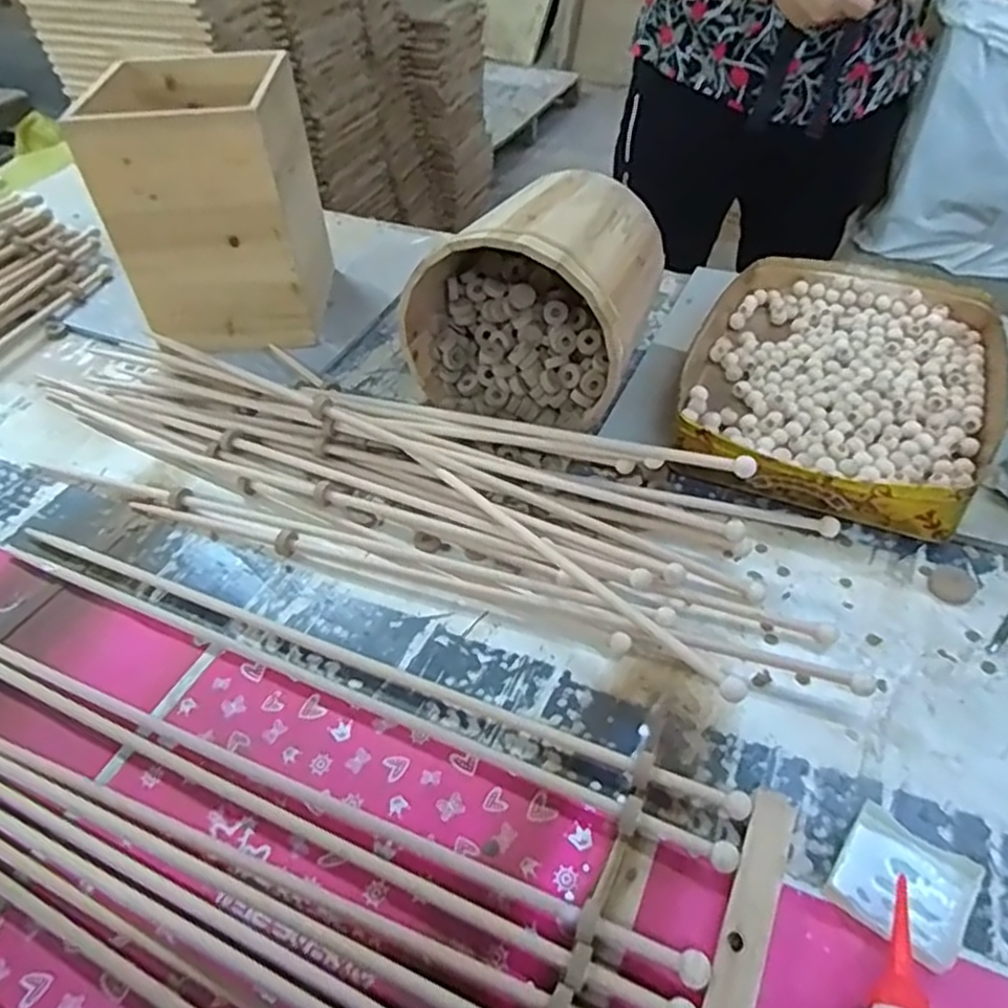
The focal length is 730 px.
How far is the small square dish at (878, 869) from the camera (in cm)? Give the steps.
Edge pixels: (840, 850), (967, 925)
Real size ≈ 9.5 cm
Apparent size = √((967 - 840)² + (925 - 850)²) = 147 px
Depth = focal length · real size / apparent size = 730 · 9.5 / 147 = 47.2 cm
